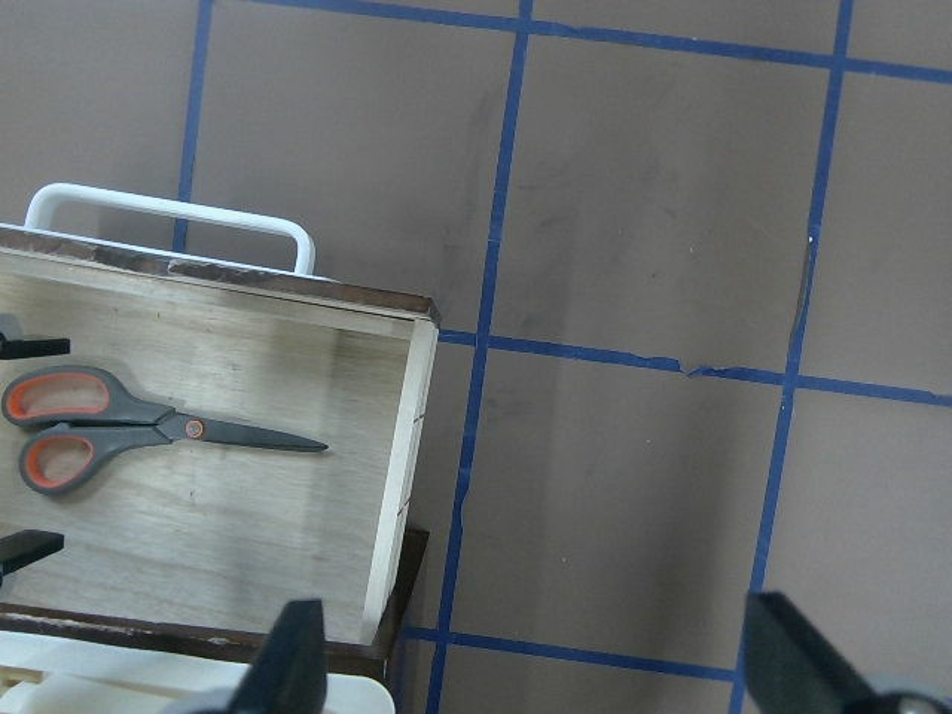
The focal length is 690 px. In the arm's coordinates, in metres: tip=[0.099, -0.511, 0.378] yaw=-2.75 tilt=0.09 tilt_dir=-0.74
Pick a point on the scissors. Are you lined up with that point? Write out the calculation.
Scissors: at (100, 423)
Spot straight below the gripper: (516, 426)
Offset right in the image ≈ -0.256 m
Offset up in the image ≈ 0.019 m
Image right, in the arm's axes = (cos(yaw), sin(yaw)) = (cos(-2.75), sin(-2.75)) = (-0.924, -0.382)
Image up, in the arm's axes = (-sin(yaw), cos(yaw)) = (0.382, -0.924)
Move = offset right × image right + offset up × image up = -0.256 × (-0.924, -0.382) + 0.019 × (0.382, -0.924) = (0.244, 0.080) m
New position = tip + move = (0.099, -0.511) + (0.244, 0.080) = (0.343, -0.431) m
Length of the move = √(0.244² + 0.080²) = 0.257 m
Lined up (within 0.02 m)? 0.257 ≥ 0.02, so no
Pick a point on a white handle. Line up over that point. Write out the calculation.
White handle: at (54, 194)
Spot straight below the gripper: (516, 426)
Offset right in the image ≈ -0.266 m
Offset up in the image ≈ 0.155 m
Image right, in the arm's axes = (cos(yaw), sin(yaw)) = (cos(-2.75), sin(-2.75)) = (-0.924, -0.382)
Image up, in the arm's axes = (-sin(yaw), cos(yaw)) = (0.382, -0.924)
Move = offset right × image right + offset up × image up = -0.266 × (-0.924, -0.382) + 0.155 × (0.382, -0.924) = (0.305, -0.042) m
New position = tip + move = (0.099, -0.511) + (0.305, -0.042) = (0.404, -0.553) m
Length of the move = √(0.305² + (-0.042)²) = 0.308 m
Lined up before moving (within 0.02 m)? 0.308 ≥ 0.02, so no
